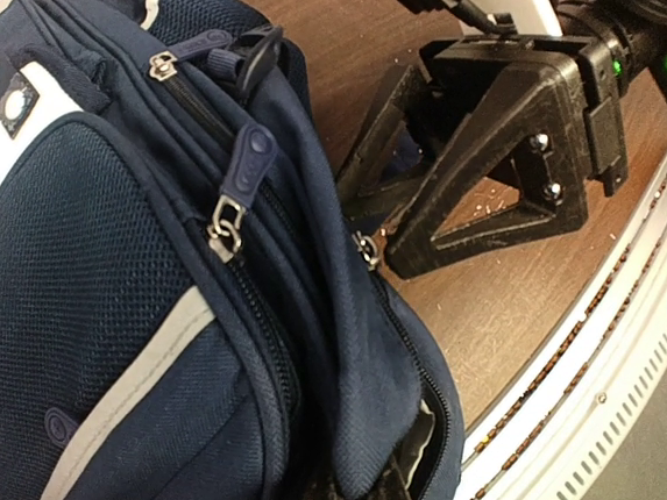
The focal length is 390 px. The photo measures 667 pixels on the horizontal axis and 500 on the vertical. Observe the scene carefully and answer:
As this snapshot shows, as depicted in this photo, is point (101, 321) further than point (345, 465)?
Yes

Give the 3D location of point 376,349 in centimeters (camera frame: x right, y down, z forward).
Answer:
(1.0, 2.4, 9.0)

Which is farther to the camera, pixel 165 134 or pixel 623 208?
pixel 623 208

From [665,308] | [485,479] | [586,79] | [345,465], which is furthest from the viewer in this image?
[665,308]

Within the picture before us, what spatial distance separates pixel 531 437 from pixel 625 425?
0.343 feet

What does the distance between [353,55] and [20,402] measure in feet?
1.220

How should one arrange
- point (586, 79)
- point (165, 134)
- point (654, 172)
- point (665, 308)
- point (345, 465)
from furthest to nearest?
point (654, 172) > point (665, 308) > point (165, 134) > point (586, 79) > point (345, 465)

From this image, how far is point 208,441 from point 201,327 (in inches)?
1.27

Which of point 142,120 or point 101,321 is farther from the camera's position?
point 142,120

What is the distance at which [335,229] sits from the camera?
10.0 centimetres

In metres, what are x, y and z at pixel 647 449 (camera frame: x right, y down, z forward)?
(0.294, 0.185, 0.251)

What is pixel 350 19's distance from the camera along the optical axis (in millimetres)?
367

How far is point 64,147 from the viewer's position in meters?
0.120

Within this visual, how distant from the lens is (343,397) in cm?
7.6

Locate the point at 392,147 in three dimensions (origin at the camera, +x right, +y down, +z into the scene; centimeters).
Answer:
(2.6, -4.6, 17.0)

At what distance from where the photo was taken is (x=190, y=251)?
4.17 inches

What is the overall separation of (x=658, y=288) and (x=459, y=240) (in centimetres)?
33.3

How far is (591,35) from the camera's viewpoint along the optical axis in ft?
0.418

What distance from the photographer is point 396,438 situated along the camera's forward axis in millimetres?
80

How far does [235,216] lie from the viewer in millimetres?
102

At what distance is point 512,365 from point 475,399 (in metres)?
0.041

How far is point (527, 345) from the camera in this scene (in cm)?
28.1

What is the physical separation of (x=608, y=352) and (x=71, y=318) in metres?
0.377
